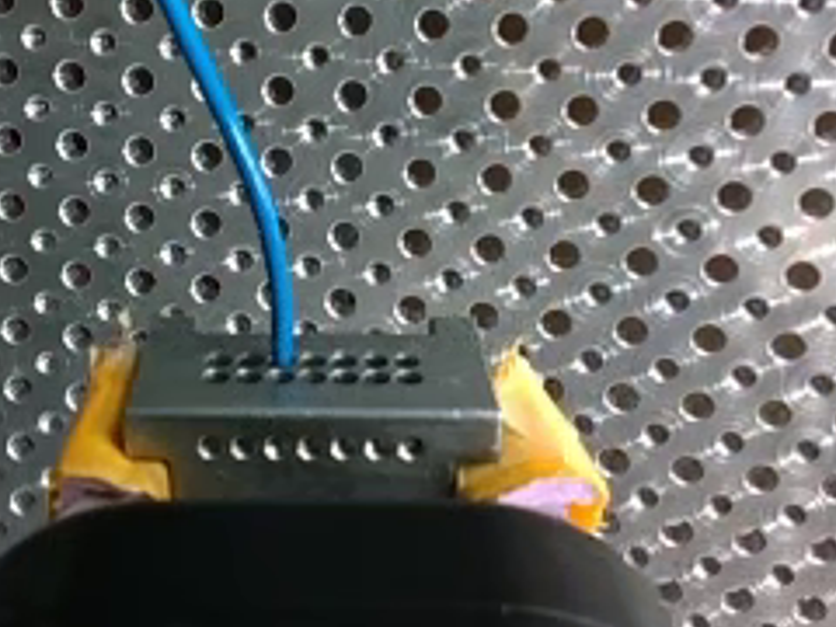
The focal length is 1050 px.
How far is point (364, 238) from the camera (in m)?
0.29
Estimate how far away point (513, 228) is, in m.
0.28
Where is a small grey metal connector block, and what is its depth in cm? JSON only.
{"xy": [357, 426], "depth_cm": 11.5}
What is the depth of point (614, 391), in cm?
29.8
